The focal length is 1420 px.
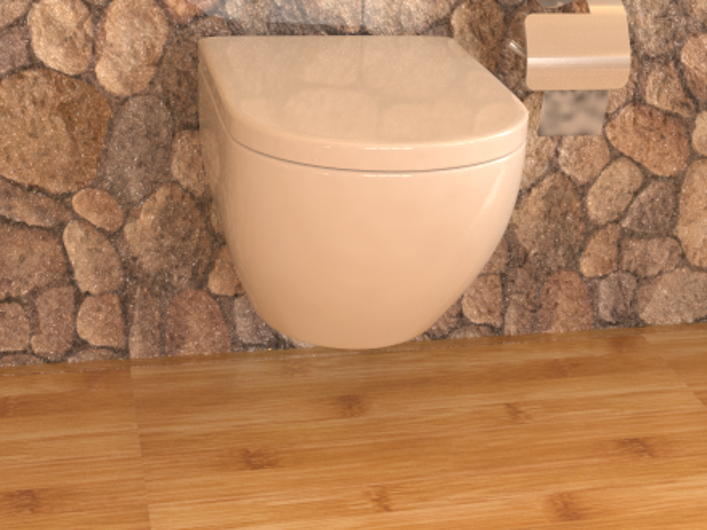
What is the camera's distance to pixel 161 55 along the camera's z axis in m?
2.01

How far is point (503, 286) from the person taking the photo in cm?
226

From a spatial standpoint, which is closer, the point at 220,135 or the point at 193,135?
the point at 220,135

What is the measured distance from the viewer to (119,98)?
6.64 ft

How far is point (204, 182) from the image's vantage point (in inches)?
82.5

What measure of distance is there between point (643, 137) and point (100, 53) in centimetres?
83

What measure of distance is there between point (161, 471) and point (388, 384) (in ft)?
1.32

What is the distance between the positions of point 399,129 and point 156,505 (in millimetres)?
586

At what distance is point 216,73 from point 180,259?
39cm

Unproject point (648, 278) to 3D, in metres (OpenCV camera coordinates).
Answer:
(0.48, 0.02, 2.31)

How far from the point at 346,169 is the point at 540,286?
2.47ft

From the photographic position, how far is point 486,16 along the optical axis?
2080 mm

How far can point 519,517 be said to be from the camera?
1.83 metres

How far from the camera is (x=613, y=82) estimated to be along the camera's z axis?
2.00 m

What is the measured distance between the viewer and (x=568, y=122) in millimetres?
2024

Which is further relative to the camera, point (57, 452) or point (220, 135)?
point (57, 452)

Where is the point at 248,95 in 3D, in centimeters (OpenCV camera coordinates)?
(-13, -21, 174)

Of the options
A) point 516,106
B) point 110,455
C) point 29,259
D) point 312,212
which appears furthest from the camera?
point 29,259

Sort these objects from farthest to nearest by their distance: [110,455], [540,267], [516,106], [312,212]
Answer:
[540,267], [110,455], [516,106], [312,212]

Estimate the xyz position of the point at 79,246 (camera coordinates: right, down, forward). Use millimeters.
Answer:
(-393, -27, 2096)

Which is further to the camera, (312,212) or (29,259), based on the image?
(29,259)

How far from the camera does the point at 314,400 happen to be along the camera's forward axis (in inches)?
82.9

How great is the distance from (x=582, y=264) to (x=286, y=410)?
55 cm
